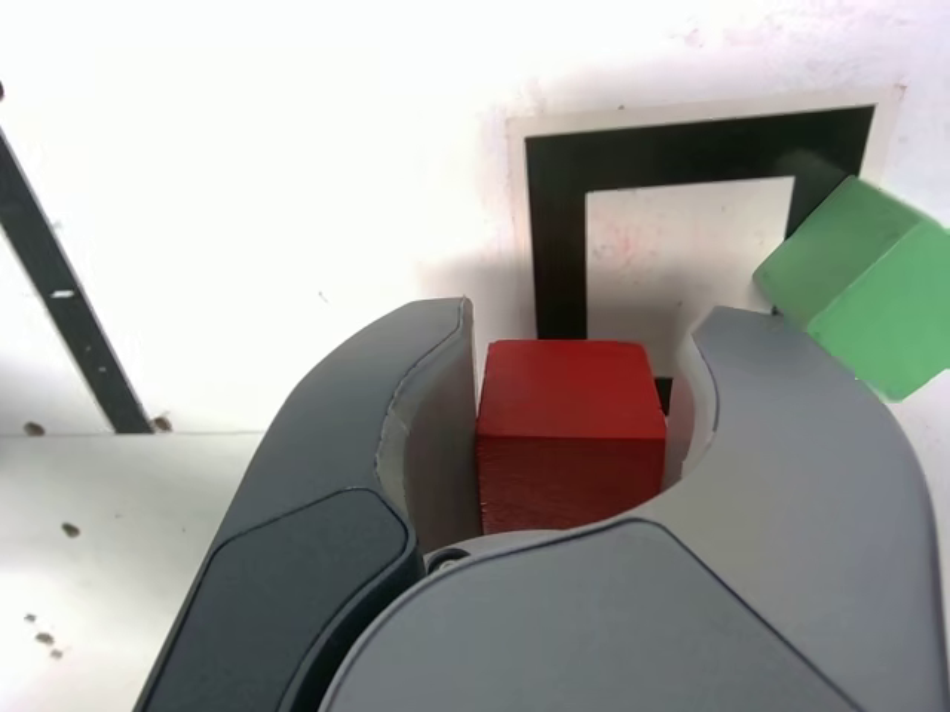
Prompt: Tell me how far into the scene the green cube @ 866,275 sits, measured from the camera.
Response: roughly 14 cm

